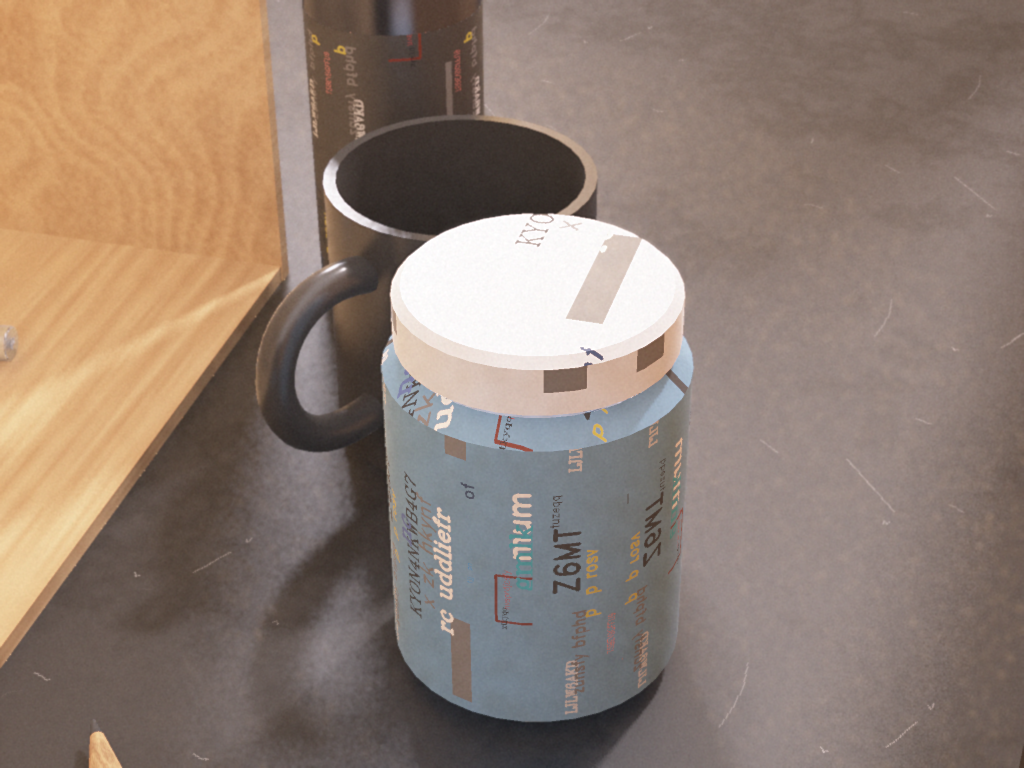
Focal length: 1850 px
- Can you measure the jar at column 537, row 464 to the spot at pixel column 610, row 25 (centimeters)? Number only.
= 41.5
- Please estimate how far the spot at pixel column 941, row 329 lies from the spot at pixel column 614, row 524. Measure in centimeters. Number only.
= 21.0
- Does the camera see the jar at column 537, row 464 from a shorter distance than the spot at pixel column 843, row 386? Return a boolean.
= true
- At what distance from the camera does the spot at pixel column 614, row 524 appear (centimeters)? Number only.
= 39.0
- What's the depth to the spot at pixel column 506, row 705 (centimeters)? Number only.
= 41.4
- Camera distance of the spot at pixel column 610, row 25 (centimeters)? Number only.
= 75.6
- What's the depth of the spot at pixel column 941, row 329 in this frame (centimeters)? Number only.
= 56.3
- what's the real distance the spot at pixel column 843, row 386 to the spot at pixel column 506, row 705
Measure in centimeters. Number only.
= 17.2
